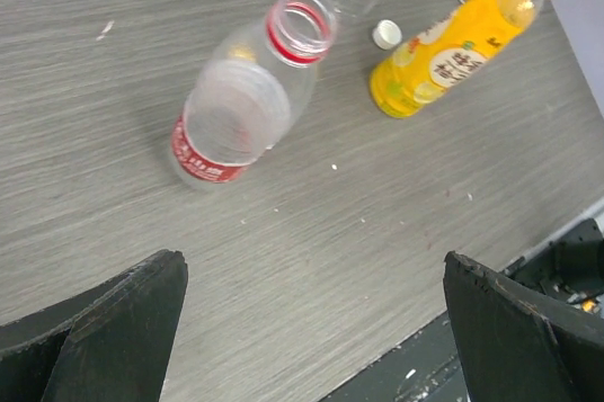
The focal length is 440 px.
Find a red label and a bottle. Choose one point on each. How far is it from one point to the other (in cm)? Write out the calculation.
Red label: pixel (194, 164), depth: about 32.0 cm
Bottle: pixel (440, 57), depth: about 40.6 cm
Difference across the image: about 22.7 cm
Depth difference = 40.6 - 32.0 = 8.6 cm
Distance = sqrt(difference across the image^2 + depth difference^2) = sqrt(22.7^2 + 8.6^2) = 24.3 cm
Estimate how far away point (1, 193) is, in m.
0.319
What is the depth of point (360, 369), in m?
0.421
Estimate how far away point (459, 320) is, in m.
0.134
